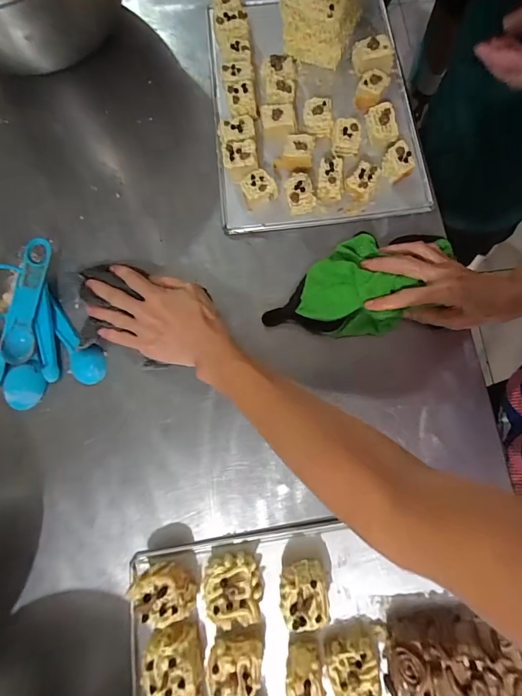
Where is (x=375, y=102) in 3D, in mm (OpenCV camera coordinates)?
(142, -307, 419)

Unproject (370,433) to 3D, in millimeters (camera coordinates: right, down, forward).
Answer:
(79, 58, 270)

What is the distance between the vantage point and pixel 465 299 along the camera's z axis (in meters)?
0.35

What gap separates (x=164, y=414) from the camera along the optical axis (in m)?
0.40

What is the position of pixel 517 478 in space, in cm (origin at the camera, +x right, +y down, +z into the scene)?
(42.8, 21.0, 62.0)

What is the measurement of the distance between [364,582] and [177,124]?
0.55 meters

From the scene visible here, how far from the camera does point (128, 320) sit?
40.8 cm

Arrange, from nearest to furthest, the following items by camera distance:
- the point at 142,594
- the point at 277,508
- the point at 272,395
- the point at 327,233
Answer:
1. the point at 272,395
2. the point at 142,594
3. the point at 277,508
4. the point at 327,233

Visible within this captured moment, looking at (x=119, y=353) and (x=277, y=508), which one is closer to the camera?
(x=277, y=508)

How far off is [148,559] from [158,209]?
36.9 centimetres

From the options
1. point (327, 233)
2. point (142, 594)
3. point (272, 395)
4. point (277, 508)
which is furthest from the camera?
point (327, 233)

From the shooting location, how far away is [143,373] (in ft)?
1.35

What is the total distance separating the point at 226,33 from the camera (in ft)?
1.44

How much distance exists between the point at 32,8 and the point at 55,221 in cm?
21.0

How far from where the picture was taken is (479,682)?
12.30 inches

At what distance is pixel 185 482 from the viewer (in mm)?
394

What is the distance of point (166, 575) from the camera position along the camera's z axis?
0.35m

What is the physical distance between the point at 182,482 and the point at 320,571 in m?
0.15

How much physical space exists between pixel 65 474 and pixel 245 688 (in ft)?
0.78

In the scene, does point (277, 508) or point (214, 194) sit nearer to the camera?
point (277, 508)

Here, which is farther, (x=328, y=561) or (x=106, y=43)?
(x=106, y=43)

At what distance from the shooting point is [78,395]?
1.377 ft

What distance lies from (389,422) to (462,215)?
50.6 cm
